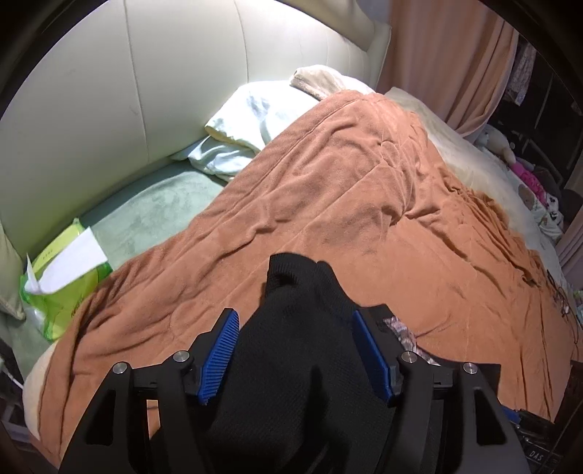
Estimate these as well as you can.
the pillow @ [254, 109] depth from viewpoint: 0.324 m.
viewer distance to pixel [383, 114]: 0.381 m.
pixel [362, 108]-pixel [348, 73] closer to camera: Pixel [362, 108].
